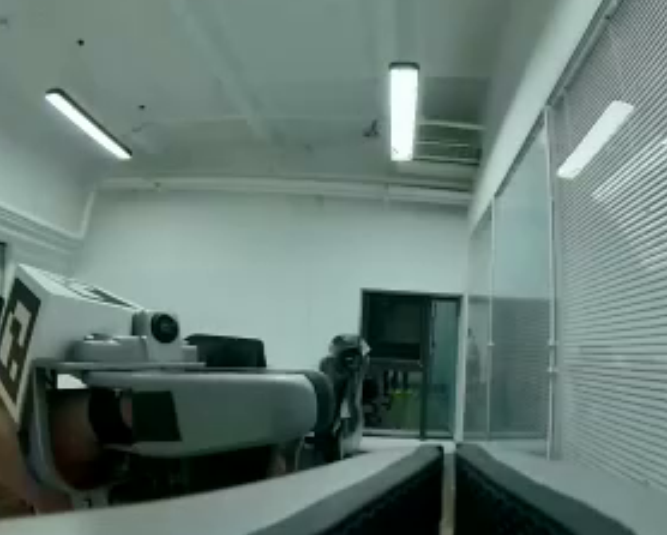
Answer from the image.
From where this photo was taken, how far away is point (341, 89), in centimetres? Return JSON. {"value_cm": 353}
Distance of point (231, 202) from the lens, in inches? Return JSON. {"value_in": 183}
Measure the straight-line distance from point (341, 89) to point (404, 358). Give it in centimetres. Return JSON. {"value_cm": 326}
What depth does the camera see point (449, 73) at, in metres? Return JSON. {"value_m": 3.11}
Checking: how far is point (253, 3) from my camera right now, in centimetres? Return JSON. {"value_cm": 270}
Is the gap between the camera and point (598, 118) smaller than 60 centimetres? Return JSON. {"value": false}
